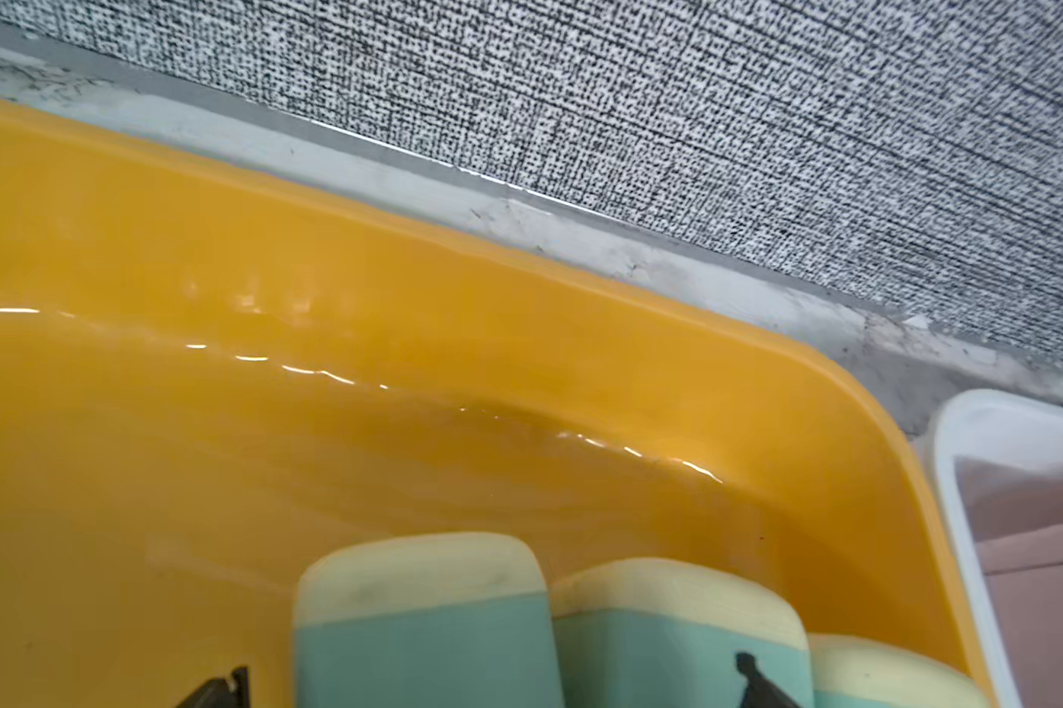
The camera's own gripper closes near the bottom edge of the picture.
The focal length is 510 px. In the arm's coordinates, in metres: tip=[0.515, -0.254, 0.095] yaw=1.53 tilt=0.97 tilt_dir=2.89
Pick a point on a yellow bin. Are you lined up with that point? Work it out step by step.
Yellow bin: at (48, 422)
Going straight down, the gripper lands at: (479, 701)
Gap right in the image ≈ -0.121 m
Gap up in the image ≈ 0.076 m
Image right, in the arm's axes = (cos(yaw), sin(yaw)) = (cos(1.53), sin(1.53)) = (0.041, 0.999)
Image up, in the arm's axes = (-sin(yaw), cos(yaw)) = (-0.999, 0.041)
Move = gap right · image right + gap up · image up = -0.121 · (0.041, 0.999) + 0.076 · (-0.999, 0.041) = (-0.081, -0.118) m
Goal = tip + move = (0.515, -0.254) + (-0.081, -0.118) = (0.434, -0.372) m
Distance to move = √((-0.081)² + (-0.118)²) = 0.143 m
Lined up (within 0.02 m)? 0.143 ≥ 0.02, so no
